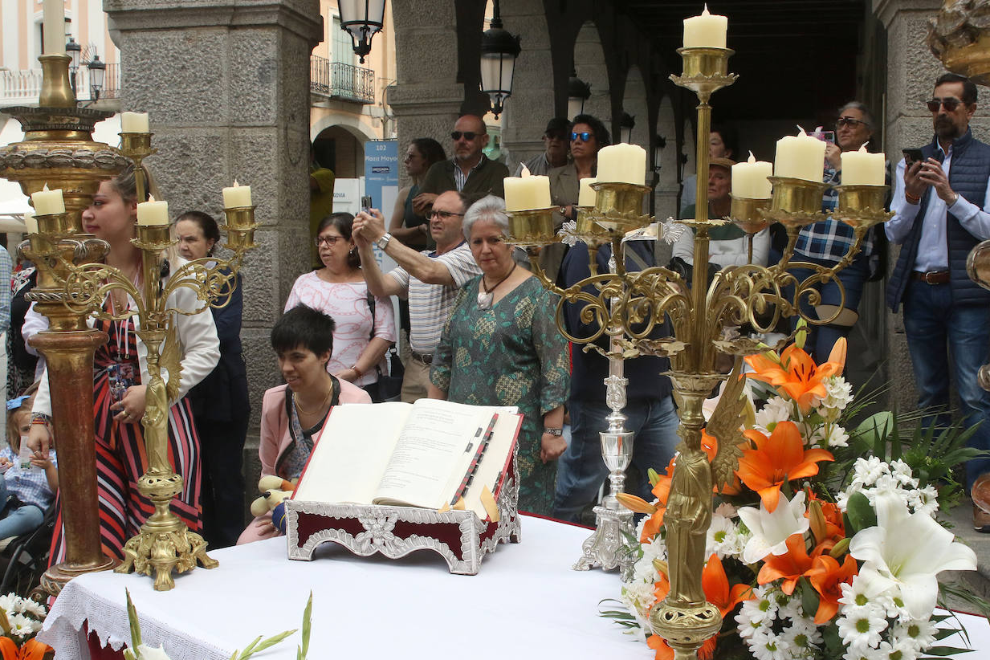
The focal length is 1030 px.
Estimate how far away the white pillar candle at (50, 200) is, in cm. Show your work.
Edges: (31, 202), (64, 202)
True size ~ 7.0 cm
Apparent size = 64 - 31 = 33 px
Depth = focal length * true size / apparent size = 1030 * 7.0 / 33 = 218.5 cm
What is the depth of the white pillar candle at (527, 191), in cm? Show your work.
Edges: (504, 187), (550, 187)
True size ~ 6.0 cm
Apparent size = 550 - 504 = 46 px
Depth = focal length * true size / apparent size = 1030 * 6.0 / 46 = 134.3 cm
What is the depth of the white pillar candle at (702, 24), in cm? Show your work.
Edges: (683, 27), (727, 27)
True size ~ 5.4 cm
Apparent size = 727 - 683 = 44 px
Depth = focal length * true size / apparent size = 1030 * 5.4 / 44 = 126.4 cm
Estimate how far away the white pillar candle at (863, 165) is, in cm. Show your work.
Edges: (841, 164), (885, 164)
True size ~ 5.4 cm
Apparent size = 885 - 841 = 44 px
Depth = focal length * true size / apparent size = 1030 * 5.4 / 44 = 126.4 cm
